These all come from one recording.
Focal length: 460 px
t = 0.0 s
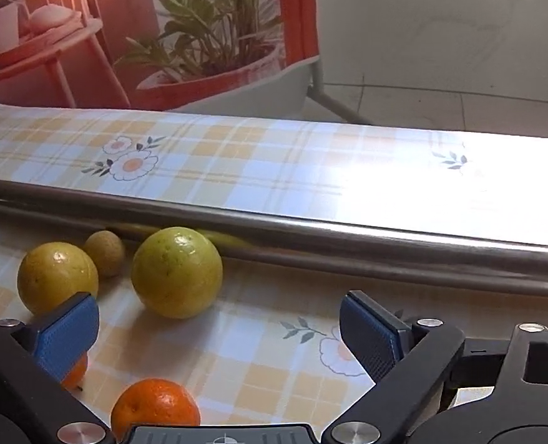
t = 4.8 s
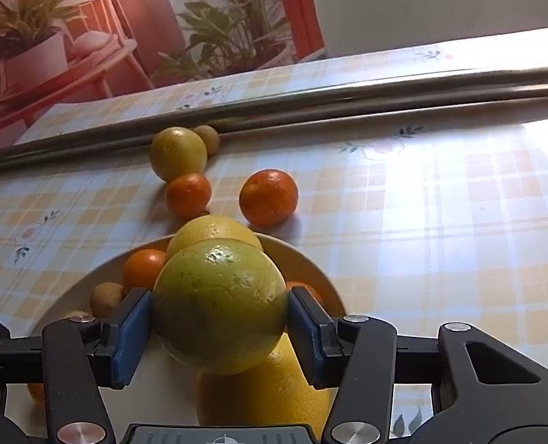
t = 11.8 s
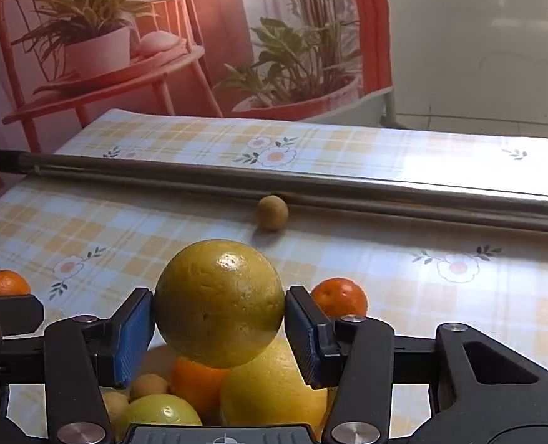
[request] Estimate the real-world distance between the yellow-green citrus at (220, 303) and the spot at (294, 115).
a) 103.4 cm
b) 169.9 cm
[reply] a
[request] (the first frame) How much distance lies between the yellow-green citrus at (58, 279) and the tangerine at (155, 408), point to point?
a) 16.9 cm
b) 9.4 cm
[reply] b
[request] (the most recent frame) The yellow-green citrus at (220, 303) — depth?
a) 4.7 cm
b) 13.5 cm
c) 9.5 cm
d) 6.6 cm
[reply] b
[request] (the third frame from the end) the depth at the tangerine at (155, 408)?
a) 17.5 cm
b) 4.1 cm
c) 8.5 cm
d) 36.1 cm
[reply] a
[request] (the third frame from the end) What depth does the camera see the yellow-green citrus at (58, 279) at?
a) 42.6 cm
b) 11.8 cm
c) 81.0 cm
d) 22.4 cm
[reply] d
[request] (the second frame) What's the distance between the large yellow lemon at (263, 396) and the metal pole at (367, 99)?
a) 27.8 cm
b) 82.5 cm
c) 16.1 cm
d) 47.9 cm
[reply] a
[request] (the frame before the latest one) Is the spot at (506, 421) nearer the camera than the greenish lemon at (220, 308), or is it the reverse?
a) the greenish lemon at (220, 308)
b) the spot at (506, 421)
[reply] b
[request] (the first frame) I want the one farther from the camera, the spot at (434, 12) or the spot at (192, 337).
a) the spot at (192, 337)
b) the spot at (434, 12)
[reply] b
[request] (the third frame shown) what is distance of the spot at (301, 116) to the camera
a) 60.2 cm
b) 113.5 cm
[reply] b
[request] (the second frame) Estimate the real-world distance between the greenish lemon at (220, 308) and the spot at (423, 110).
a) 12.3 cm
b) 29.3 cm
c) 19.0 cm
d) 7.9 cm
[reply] b
